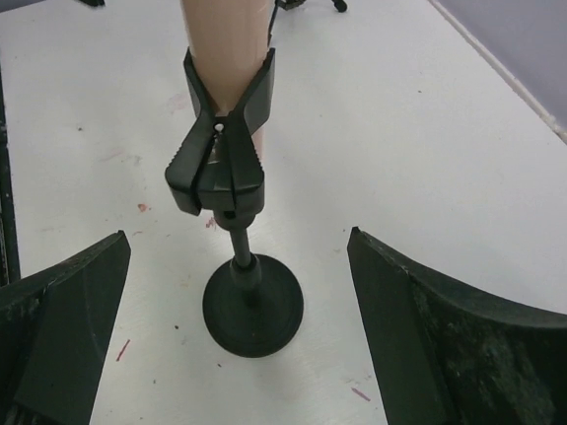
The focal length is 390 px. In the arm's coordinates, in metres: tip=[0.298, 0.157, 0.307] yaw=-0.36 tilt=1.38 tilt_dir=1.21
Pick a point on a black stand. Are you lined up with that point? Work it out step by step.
Black stand: pixel (224, 164)
Spot straight below the gripper: (256, 346)
Offset right in the image ≈ -0.005 m
Offset up in the image ≈ 0.028 m
Image right, in the arm's axes = (cos(yaw), sin(yaw)) = (cos(-0.36), sin(-0.36)) = (0.936, -0.352)
Image up, in the arm's axes = (-sin(yaw), cos(yaw)) = (0.352, 0.936)
Move = offset right × image right + offset up × image up = -0.005 × (0.936, -0.352) + 0.028 × (0.352, 0.936) = (0.005, 0.028) m
Target = tip + move = (0.298, 0.157) + (0.005, 0.028) = (0.303, 0.185) m
Length of the move = √(0.005² + 0.028²) = 0.028 m
Lined up (within 0.02 m)? 0.028 ≥ 0.02, so no
